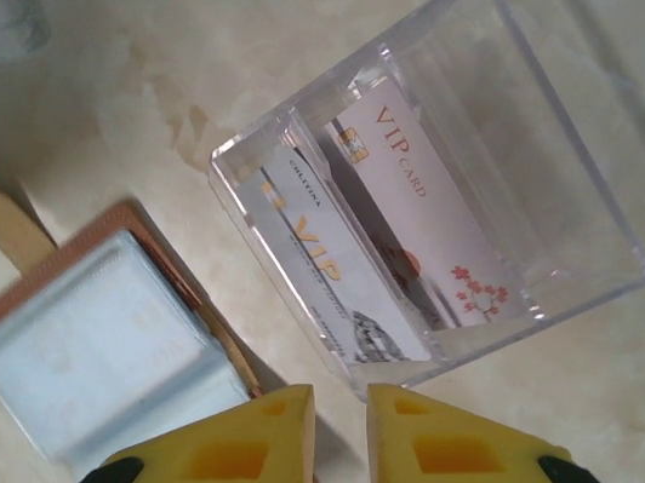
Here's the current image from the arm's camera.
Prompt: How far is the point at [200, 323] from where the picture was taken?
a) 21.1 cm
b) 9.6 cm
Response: a

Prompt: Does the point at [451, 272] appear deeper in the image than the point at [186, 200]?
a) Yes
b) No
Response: b

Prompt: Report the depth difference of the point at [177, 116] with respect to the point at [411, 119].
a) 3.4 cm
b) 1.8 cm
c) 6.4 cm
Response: c

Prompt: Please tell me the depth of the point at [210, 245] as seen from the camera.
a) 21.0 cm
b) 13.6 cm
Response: a

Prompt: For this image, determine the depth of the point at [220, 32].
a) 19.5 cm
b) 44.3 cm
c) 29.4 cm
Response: a

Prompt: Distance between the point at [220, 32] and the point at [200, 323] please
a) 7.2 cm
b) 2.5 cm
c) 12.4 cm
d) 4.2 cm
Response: c

